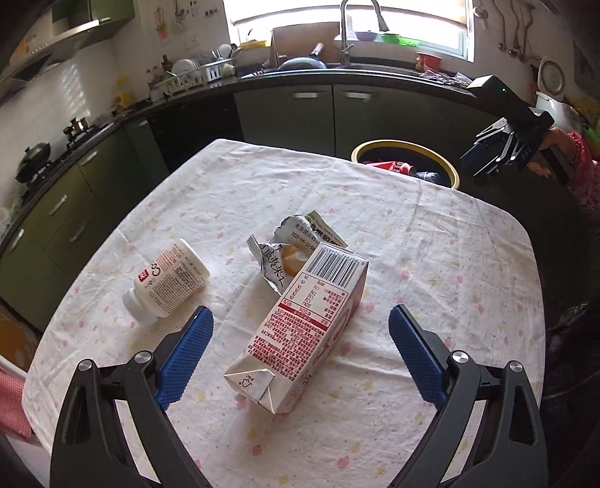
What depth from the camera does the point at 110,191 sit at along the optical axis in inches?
40.76

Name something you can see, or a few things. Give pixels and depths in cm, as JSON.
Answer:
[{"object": "white bottle", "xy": [168, 282], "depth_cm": 17.1}, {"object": "milk carton", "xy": [300, 326], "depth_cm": 12.4}, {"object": "torn wrapper", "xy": [288, 247], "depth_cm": 20.2}, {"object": "table", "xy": [431, 262], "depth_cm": 20.1}]

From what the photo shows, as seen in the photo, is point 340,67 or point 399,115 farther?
point 340,67

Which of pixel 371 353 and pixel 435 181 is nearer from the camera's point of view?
pixel 371 353

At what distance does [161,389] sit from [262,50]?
4.917ft

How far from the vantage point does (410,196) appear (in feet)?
0.87

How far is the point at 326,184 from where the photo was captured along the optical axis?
0.29 m

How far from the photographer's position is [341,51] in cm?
76.9

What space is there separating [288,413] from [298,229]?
5.99 inches

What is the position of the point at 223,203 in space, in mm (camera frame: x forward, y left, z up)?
(294, 99, 59)

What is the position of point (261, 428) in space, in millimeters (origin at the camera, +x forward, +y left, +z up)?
(125, 25, -128)

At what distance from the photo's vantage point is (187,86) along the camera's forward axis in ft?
3.21

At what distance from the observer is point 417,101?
57.6 centimetres

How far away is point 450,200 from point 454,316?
171mm

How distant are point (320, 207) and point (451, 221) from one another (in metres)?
0.16

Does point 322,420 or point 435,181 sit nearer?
point 322,420

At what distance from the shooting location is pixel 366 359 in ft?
0.50

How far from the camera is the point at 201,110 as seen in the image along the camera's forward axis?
2.744ft
